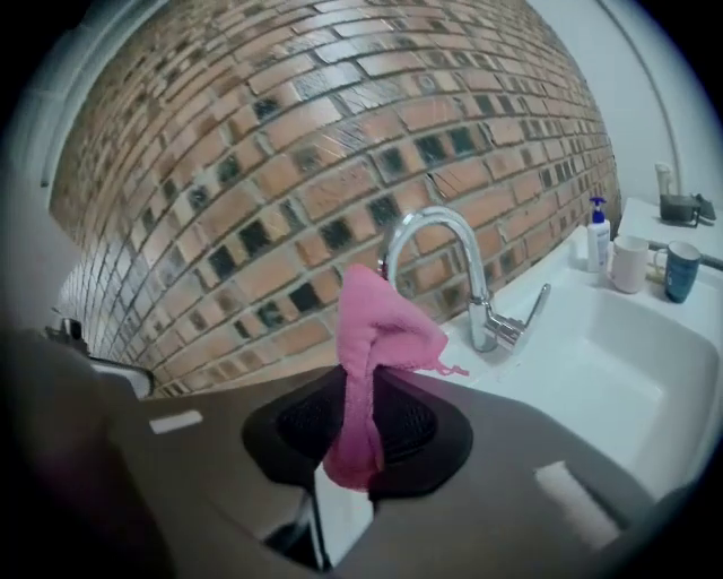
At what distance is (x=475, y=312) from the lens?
0.763 ft

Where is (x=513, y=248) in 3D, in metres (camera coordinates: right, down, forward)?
(0.309, -0.077, 0.281)

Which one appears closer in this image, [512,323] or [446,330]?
[512,323]

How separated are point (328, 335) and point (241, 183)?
11.26 inches

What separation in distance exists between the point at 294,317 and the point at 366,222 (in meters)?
0.20

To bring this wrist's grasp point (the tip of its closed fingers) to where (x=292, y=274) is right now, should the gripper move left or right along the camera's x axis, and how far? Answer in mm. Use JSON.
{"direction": "left", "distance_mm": 105}

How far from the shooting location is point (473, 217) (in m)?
0.26

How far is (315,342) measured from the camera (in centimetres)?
29.6

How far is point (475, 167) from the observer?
0.753ft

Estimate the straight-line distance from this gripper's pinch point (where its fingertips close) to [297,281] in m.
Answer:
0.19

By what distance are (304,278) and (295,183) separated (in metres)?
0.14

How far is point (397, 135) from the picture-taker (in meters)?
0.21

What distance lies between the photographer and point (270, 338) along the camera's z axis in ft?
0.94

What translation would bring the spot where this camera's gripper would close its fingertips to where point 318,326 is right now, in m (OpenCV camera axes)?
(-0.072, 0.018, 0.180)

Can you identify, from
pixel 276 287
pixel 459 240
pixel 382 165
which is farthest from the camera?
pixel 276 287

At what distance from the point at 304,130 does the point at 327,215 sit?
13.5cm

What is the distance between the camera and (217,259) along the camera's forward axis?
0.23 m

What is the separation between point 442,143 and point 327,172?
191 millimetres

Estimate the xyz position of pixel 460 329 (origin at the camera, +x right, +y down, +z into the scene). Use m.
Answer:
(0.185, 0.084, 0.295)

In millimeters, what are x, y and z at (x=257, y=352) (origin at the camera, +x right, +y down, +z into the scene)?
(-209, 131, 292)

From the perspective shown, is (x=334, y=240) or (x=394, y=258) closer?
(x=394, y=258)

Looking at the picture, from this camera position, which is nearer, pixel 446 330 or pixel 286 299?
pixel 286 299

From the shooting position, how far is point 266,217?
8.84 inches

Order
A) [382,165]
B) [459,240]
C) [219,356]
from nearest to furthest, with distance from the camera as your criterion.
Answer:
[459,240] < [382,165] < [219,356]

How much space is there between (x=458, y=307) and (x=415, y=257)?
0.14m

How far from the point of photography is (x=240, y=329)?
0.27 meters

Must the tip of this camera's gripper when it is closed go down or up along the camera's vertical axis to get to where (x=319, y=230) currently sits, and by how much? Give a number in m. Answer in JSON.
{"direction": "up", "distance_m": 0.135}
